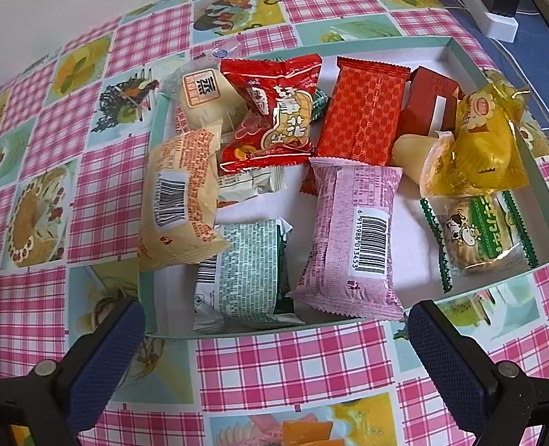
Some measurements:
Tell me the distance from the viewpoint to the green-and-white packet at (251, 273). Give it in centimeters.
18.6 centimeters
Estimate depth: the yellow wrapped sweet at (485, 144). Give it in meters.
0.165 meters
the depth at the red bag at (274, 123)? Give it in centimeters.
18.0 centimeters
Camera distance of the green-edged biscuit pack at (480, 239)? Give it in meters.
0.173 meters
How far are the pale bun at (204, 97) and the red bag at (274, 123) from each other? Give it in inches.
3.2 inches
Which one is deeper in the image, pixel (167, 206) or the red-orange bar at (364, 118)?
the red-orange bar at (364, 118)
